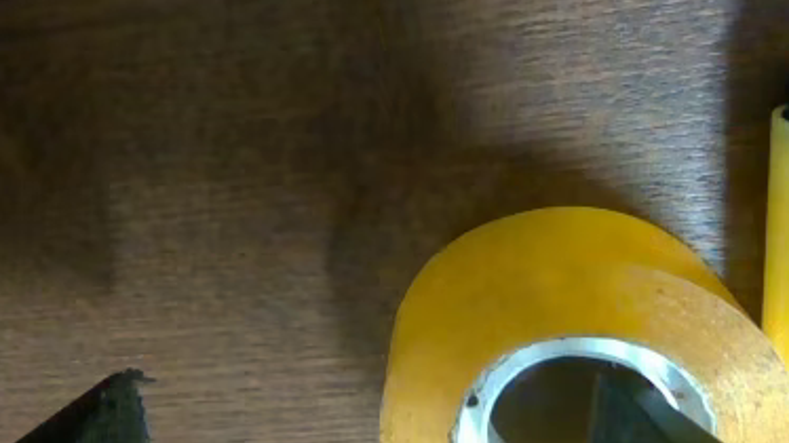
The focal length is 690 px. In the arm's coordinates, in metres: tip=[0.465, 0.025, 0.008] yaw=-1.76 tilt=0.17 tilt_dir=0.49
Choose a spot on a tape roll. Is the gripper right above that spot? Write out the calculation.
Tape roll: pixel (564, 283)
Spot straight below the gripper: (372, 409)
Offset right in the picture ≈ 0.025 m
Offset up in the picture ≈ 0.020 m
Picture right, in the arm's axes = (cos(yaw), sin(yaw)) = (cos(-1.76), sin(-1.76)) = (-0.188, -0.982)
Picture up, in the arm's axes = (-sin(yaw), cos(yaw)) = (0.982, -0.188)
Move = offset right × picture right + offset up × picture up = 0.025 × (-0.188, -0.982) + 0.020 × (0.982, -0.188) = (0.015, -0.028) m
Target = tip + move = (0.465, 0.025) + (0.015, -0.028) = (0.480, -0.003) m
Length of the move = √(0.015² + (-0.028)²) = 0.032 m
Lined up (within 0.02 m)? 0.032 ≥ 0.02, so no
